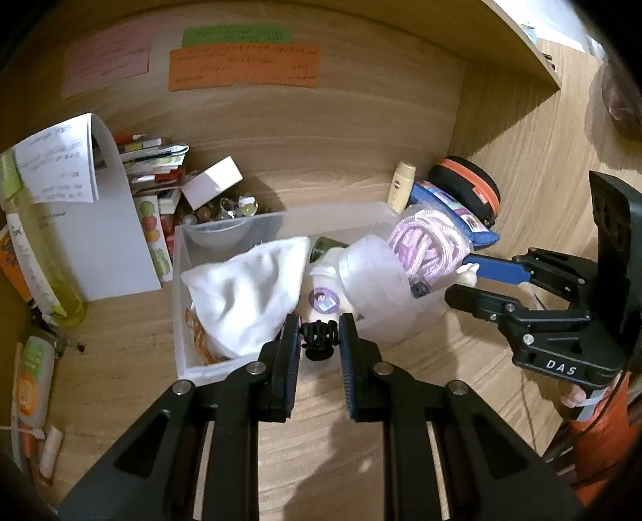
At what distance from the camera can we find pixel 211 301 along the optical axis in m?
0.144

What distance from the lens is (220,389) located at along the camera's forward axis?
7.0cm

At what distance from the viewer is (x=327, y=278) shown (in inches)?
8.11

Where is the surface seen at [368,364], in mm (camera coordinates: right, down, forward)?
(17, 38, 81)

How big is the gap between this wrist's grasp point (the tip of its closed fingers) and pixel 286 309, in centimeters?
5.4

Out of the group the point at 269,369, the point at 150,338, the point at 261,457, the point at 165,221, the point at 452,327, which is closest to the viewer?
the point at 269,369

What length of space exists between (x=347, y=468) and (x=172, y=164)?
0.305 metres

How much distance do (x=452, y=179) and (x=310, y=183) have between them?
0.835 feet

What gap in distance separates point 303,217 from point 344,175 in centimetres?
17.3

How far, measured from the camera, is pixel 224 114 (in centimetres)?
27.0

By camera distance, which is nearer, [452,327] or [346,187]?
[452,327]

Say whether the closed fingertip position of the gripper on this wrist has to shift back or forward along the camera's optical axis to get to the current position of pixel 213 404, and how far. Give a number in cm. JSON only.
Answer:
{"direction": "back", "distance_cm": 6.7}

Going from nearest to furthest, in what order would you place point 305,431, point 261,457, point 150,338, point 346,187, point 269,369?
point 269,369 < point 261,457 < point 305,431 < point 150,338 < point 346,187

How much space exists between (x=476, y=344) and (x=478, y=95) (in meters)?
0.449

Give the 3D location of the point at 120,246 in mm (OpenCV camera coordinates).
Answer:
(-212, -14, 197)

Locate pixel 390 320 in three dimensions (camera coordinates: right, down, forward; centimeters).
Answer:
(5.2, 4.6, 17.8)

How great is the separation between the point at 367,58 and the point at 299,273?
0.343m

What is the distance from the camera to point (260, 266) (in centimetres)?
16.5

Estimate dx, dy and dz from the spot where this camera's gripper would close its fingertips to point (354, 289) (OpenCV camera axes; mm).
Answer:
(25, -13, 49)

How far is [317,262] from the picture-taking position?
216mm

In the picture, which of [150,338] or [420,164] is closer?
[150,338]

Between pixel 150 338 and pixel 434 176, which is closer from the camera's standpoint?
pixel 150 338

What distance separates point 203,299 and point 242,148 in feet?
0.822

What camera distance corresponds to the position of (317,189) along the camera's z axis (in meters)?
0.404

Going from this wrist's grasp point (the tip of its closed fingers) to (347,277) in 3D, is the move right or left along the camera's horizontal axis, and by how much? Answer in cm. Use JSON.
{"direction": "right", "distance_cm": 2.0}

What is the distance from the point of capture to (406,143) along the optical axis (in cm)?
40.8

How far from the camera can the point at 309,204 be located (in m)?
0.415
